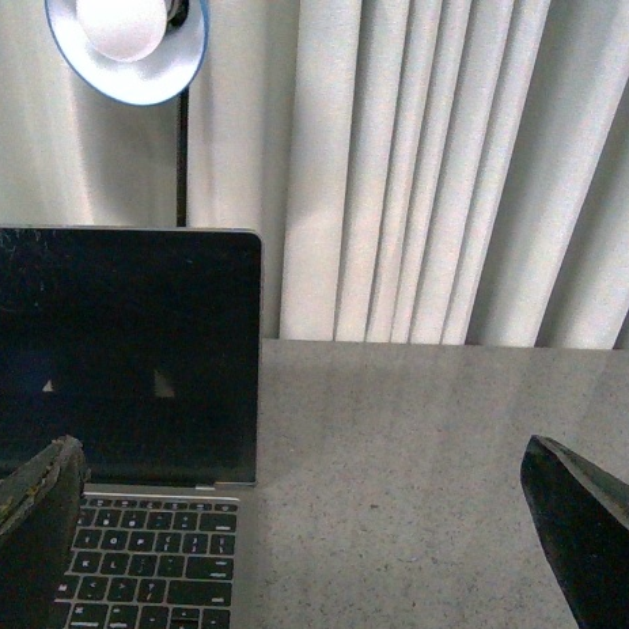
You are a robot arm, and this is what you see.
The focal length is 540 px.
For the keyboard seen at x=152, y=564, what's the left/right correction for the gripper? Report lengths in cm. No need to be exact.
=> 7 cm left
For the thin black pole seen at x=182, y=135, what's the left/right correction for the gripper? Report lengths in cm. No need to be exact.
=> 7 cm left
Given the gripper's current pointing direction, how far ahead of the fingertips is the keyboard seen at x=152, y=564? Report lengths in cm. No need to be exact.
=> about 16 cm
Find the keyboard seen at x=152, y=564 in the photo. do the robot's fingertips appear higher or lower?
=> higher
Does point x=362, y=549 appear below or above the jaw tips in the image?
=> below
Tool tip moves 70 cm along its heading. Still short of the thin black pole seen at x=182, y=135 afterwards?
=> nope
